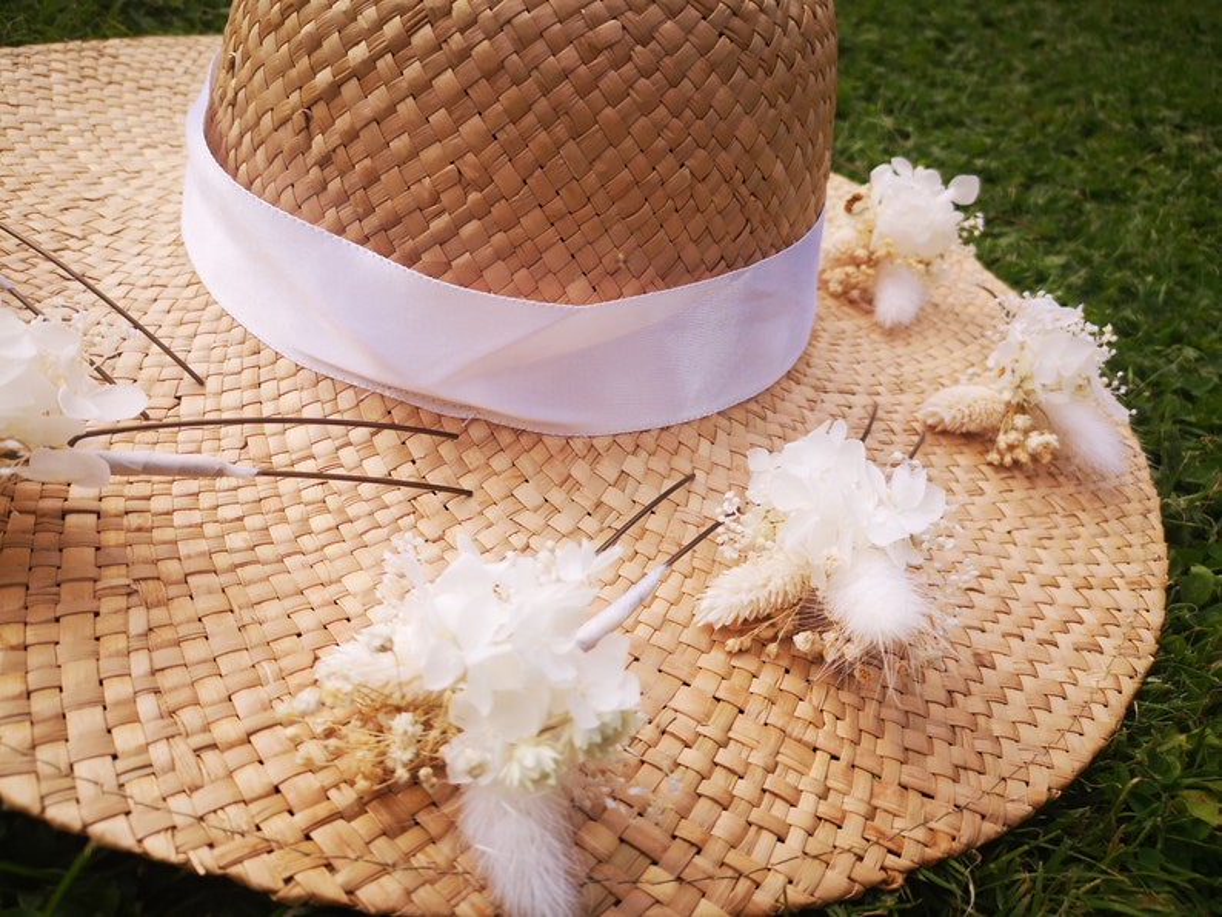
Operator: For this image, determine the depth of the floral hair pin at (x=834, y=559).
(A) 10.9 centimetres
(B) 6.5 centimetres
(C) 31.0 centimetres
(D) 18.4 centimetres
Robot: C
Operator: Which is nearer to the camera, would you say: the thin wire stem at (x=259, y=422) or the cream colored flower cluster at (x=477, y=673)?
(A) the cream colored flower cluster
(B) the thin wire stem
Robot: A
Operator: Find the distance between the bobby pin stem at (x=367, y=480) and the camera.
(A) 46.3 centimetres
(B) 31.1 centimetres
Robot: B
Operator: How far does the camera sit from pixel (x=584, y=310)?
(A) 22.0 centimetres
(B) 15.0 centimetres
(C) 10.3 centimetres
(D) 32.3 centimetres
Robot: D
Operator: how far between the bobby pin stem at (x=367, y=480) and pixel (x=342, y=668)
(A) 3.2 centimetres
(B) 1.0 centimetres
(C) 5.8 centimetres
(D) 1.8 centimetres
Robot: C
Operator: What's the distance to pixel (x=537, y=10) from the camera position?
(A) 44.1 centimetres
(B) 30.6 centimetres
(C) 21.2 centimetres
(D) 63.5 centimetres
Robot: B
Operator: Depth estimate for pixel (x=353, y=316), please.
(A) 15.4 centimetres
(B) 32.2 centimetres
Robot: B
